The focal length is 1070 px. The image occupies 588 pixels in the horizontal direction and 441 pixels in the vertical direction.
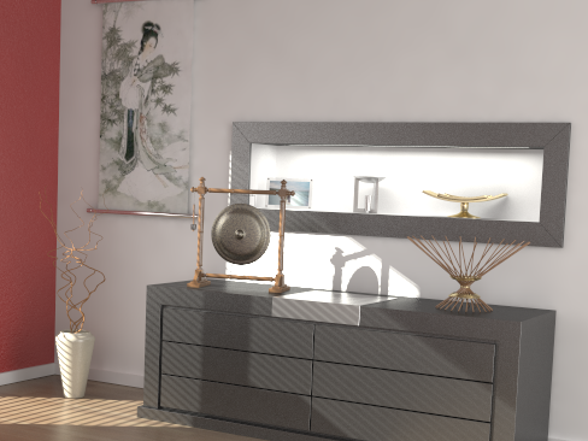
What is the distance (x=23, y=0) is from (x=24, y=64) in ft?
1.05

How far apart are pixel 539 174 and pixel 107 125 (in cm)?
220

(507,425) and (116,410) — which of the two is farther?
(116,410)

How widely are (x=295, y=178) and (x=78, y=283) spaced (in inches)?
53.6

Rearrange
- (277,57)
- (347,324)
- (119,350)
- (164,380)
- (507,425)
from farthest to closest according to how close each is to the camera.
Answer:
(119,350)
(277,57)
(164,380)
(347,324)
(507,425)

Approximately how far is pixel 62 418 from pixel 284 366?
1.06 metres

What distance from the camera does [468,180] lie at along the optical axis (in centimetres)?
493

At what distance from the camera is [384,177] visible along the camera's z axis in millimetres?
4999

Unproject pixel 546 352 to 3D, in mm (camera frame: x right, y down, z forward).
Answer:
(1011, 532, 4336)

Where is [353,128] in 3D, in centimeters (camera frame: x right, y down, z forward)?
(27, -41, 489)

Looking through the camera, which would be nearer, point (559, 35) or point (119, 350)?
point (559, 35)

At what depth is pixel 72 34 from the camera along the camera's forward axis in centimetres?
566

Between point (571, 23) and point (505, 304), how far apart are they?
3.87 ft

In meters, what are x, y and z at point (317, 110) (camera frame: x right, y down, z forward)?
(0.11, -0.51, 5.00)

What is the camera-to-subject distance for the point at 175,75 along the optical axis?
534 centimetres

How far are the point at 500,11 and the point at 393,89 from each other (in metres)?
0.56

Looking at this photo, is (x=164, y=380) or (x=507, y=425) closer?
(x=507, y=425)

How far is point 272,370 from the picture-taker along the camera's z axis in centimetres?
448

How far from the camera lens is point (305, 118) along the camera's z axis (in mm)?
5025

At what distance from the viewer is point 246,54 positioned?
5.17 metres

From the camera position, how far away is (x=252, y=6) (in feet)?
16.9

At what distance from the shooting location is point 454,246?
4693 mm

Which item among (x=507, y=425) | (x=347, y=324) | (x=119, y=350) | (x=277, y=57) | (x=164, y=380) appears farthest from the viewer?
(x=119, y=350)
